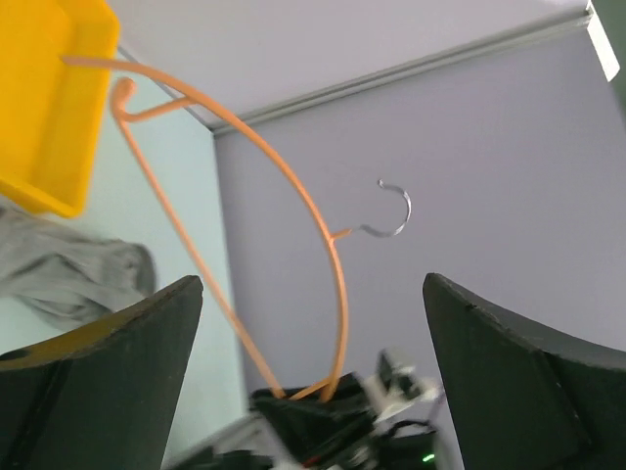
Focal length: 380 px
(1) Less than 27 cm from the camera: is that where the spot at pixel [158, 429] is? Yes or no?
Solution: Yes
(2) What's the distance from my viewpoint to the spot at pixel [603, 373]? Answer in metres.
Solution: Looking through the camera, the spot at pixel [603, 373] is about 0.057 m away.
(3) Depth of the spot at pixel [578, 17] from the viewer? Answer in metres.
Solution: From where the picture was taken, the spot at pixel [578, 17] is about 0.830 m away.
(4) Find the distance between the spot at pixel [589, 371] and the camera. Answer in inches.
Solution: Seen from the camera, the spot at pixel [589, 371] lies at a depth of 2.4 in.
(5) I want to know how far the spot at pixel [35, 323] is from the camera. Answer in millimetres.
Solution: In camera coordinates, the spot at pixel [35, 323] has a depth of 428 mm.
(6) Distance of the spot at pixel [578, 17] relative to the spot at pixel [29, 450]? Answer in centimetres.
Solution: The spot at pixel [29, 450] and the spot at pixel [578, 17] are 111.5 cm apart.
